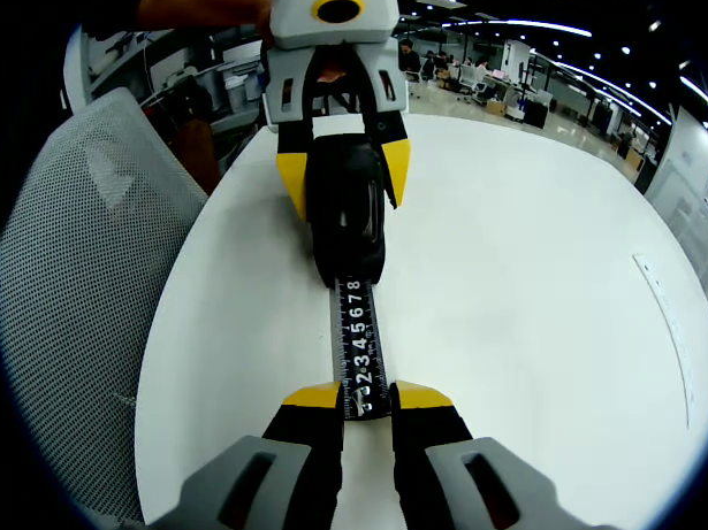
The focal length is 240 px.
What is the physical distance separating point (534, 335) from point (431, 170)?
22.0 centimetres

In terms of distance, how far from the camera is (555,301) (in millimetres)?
151

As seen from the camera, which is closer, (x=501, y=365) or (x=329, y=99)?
(x=501, y=365)

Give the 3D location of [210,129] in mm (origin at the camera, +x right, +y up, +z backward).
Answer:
(-537, 505, -690)

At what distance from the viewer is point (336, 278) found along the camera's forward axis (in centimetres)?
15.6

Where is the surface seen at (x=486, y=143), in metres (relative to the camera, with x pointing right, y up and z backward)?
(0.238, 0.224, -0.357)

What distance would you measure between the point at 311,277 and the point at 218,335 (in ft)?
0.264

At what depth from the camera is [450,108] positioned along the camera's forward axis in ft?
9.465

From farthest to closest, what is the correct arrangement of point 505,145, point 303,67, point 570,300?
point 505,145
point 570,300
point 303,67

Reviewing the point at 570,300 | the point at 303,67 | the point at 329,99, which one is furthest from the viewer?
the point at 329,99

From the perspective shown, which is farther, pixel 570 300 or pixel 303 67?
pixel 570 300

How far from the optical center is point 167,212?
219mm

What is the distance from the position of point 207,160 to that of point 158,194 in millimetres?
656

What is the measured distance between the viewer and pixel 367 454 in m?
0.100

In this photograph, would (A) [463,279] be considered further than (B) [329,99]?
No

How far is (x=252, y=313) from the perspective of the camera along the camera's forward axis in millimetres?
158

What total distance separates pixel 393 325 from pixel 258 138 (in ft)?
1.372

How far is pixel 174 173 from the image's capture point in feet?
0.720

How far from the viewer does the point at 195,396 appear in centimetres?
11.7

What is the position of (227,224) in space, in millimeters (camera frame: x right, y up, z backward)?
(-129, 41, -223)

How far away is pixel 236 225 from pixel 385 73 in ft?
0.619

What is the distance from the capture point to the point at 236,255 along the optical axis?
19.4cm

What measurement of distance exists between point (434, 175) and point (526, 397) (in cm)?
24.9
